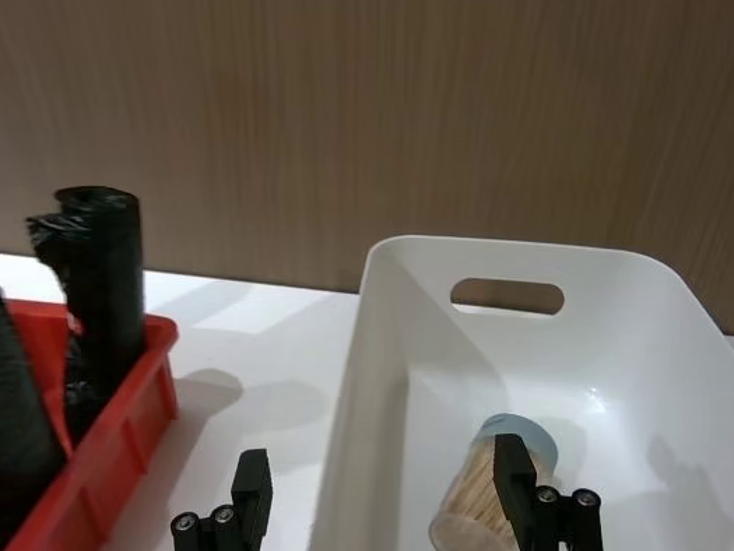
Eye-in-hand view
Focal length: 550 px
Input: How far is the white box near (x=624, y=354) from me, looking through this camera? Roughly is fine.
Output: 377 millimetres
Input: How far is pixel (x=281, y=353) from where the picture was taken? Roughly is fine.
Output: 448 millimetres
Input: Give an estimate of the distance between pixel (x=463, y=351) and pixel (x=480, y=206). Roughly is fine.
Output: 125 millimetres
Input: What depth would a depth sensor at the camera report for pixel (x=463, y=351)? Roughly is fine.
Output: 410 millimetres
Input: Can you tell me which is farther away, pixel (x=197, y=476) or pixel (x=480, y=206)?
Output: Pixel (x=480, y=206)
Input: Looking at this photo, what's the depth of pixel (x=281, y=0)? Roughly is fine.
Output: 400 millimetres
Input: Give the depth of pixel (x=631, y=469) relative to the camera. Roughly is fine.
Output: 347 millimetres
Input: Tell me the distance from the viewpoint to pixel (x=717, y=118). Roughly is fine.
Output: 389 millimetres
